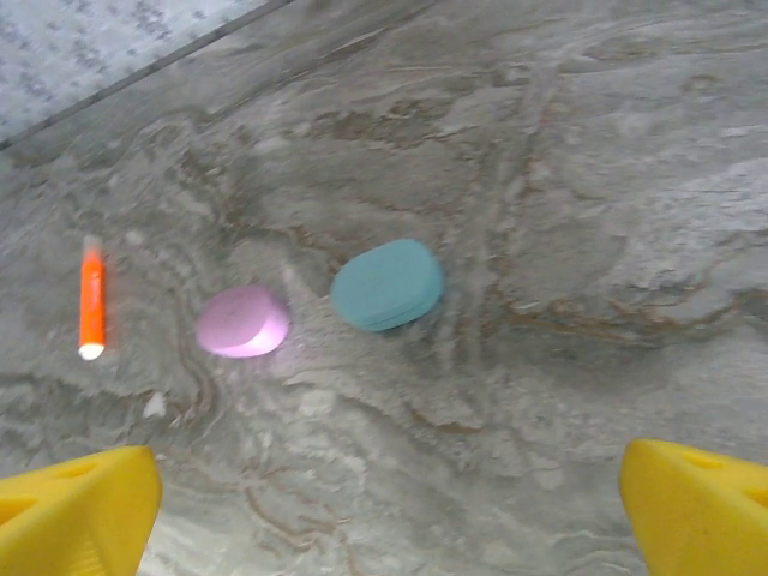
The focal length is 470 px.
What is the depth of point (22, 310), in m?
0.464
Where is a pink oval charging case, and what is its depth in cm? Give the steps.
Location: (244, 323)
Endpoints: (243, 286), (243, 357)
Span in pixels = 357 - 286 = 71 px
Real span ~ 4.4 cm
Depth = focal length * real span / span in pixels = 470 * 4.4 / 71 = 29.1 cm
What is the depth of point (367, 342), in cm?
26.3
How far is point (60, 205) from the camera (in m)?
0.528
